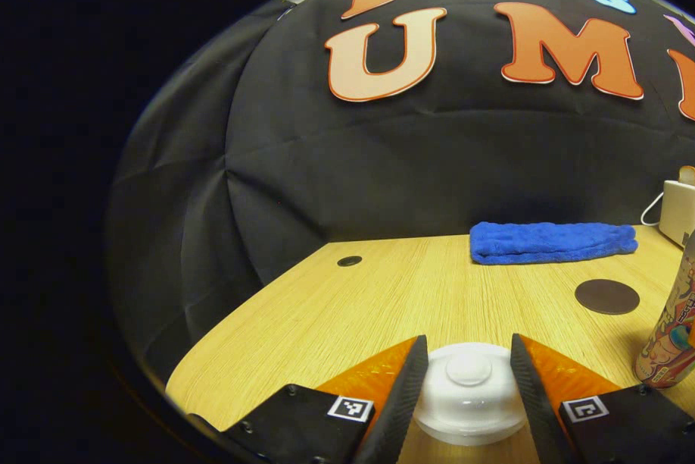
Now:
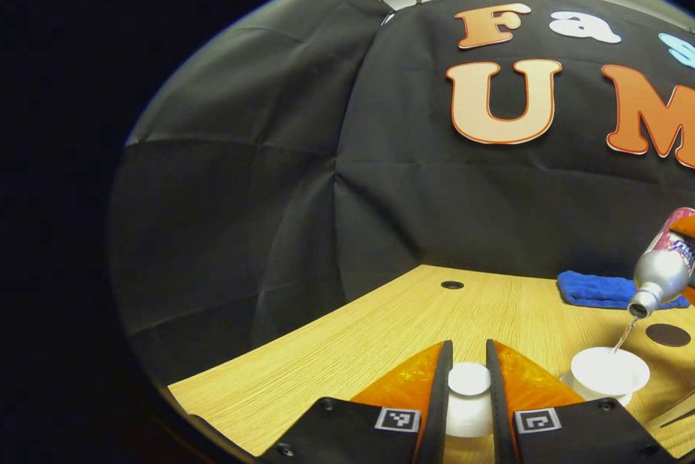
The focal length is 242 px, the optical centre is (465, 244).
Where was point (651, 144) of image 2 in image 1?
[559, 72]
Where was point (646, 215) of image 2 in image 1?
[567, 149]
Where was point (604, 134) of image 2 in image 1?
[498, 67]
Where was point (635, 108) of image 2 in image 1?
[536, 38]
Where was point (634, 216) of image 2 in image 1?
[550, 154]
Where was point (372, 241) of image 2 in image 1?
[272, 231]
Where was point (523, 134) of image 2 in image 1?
[403, 82]
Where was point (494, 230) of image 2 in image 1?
[386, 194]
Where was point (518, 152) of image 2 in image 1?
[402, 103]
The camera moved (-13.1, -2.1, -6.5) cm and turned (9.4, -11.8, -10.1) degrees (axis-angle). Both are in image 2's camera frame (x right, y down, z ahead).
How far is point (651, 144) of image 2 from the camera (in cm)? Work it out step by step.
Match in image 1: (559, 72)
Lens distortion: too large to triangulate
Depth ≈ 44.1 cm
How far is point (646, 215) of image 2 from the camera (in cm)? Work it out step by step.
Match in image 1: (567, 149)
Lens distortion: too large to triangulate
Depth ≈ 51.1 cm
